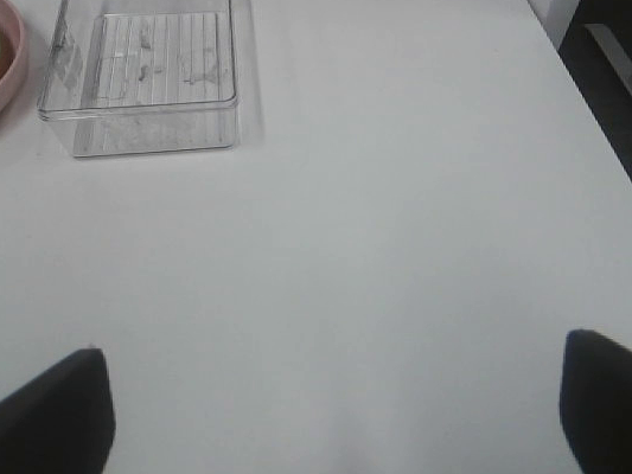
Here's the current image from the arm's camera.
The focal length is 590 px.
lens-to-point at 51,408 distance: 97 millimeters
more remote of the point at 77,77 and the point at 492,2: The point at 492,2
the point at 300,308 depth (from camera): 372 millimeters
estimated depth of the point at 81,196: 419 millimeters
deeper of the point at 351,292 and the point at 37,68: The point at 37,68
